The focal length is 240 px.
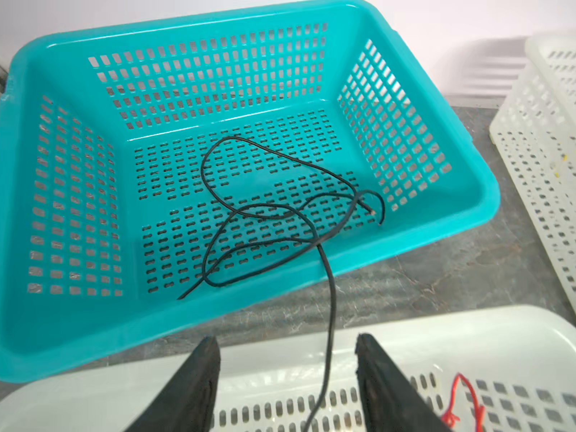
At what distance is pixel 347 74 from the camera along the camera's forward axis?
0.306 meters

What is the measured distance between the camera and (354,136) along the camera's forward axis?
1.026 feet

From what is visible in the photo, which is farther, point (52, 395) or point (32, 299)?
point (32, 299)

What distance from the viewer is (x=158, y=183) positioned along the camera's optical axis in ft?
0.913

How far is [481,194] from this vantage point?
0.188 m

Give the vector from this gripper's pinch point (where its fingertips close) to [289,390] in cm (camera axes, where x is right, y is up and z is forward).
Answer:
(0.4, -9.3, 11.9)

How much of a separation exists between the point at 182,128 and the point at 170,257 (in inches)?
6.21

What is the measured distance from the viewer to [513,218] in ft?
0.997

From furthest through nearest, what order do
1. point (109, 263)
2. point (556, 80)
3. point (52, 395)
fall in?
point (556, 80), point (109, 263), point (52, 395)

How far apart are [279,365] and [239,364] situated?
22mm

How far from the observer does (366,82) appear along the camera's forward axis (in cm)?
28.1

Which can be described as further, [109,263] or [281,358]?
[109,263]

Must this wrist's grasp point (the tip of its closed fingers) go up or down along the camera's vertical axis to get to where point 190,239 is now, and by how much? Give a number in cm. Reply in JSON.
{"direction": "up", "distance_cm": 2.6}

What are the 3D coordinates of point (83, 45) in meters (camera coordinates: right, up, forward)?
(-0.188, 0.146, 0.217)

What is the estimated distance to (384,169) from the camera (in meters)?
0.279

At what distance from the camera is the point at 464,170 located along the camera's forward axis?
20.1 cm

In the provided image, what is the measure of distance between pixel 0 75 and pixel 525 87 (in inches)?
26.71

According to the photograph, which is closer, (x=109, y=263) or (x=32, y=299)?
(x=32, y=299)

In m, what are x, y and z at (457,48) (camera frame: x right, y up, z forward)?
(0.233, 0.216, 0.336)

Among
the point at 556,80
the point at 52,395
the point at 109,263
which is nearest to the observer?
the point at 52,395

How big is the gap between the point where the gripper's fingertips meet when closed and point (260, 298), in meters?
0.053

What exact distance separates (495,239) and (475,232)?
0.024m

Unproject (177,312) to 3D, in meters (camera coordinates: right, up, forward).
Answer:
(-0.063, -0.051, 0.138)

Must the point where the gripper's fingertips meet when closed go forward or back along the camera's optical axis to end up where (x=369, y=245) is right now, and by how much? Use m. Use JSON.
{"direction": "forward", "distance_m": 0.069}

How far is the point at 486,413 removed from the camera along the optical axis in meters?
0.198

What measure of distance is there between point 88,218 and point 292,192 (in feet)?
0.655

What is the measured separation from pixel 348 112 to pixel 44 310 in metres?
0.340
